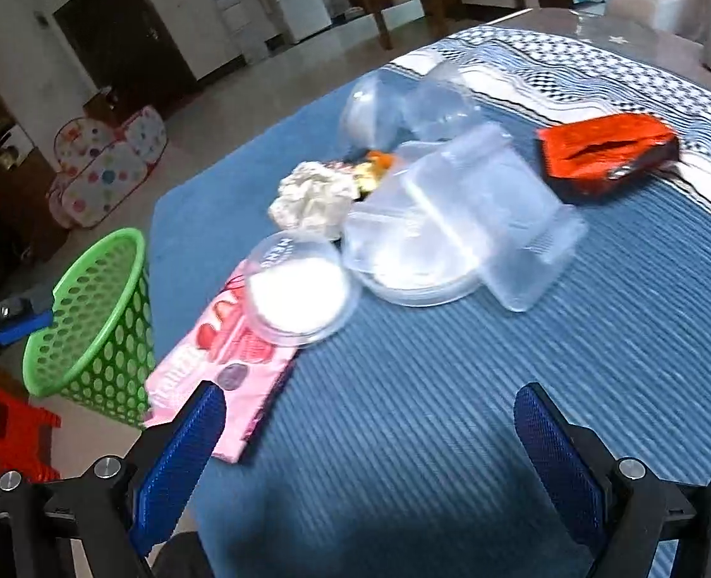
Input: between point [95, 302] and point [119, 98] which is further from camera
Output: Point [119, 98].
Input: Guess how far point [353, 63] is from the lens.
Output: 101.1 inches.
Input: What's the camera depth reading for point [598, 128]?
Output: 7.9 inches.
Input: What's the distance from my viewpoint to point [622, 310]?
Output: 6.1 inches.
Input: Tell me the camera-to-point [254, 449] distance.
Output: 7.2 inches.
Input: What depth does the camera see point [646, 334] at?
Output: 5.6 inches.
